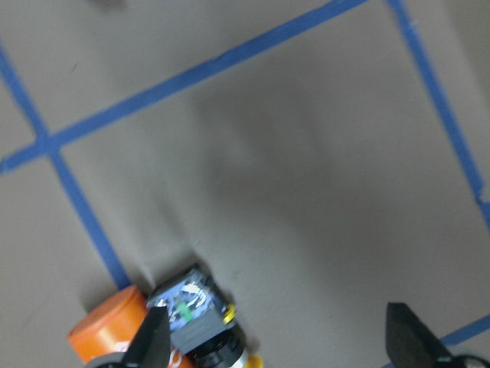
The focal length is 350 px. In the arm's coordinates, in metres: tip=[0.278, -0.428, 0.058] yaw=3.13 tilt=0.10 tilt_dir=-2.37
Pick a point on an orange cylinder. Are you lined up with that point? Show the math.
Orange cylinder: at (109, 327)
Where the gripper would land: (259, 266)
Error right in the image ≈ -0.095 m
Error up in the image ≈ -0.031 m
Image right, in the arm's axes = (cos(yaw), sin(yaw)) = (cos(3.13), sin(3.13)) = (-1.000, 0.012)
Image up, in the arm's axes = (-sin(yaw), cos(yaw)) = (-0.012, -1.000)
Move = error right · image right + error up · image up = -0.095 · (-1.000, 0.012) + (-0.031) · (-0.012, -1.000) = (0.095, 0.030) m
Target = tip + move = (0.278, -0.428) + (0.095, 0.030) = (0.373, -0.398) m
Length of the move = √(0.095² + 0.030²) = 0.100 m
Lined up (within 0.02 m)? 0.100 ≥ 0.02, so no
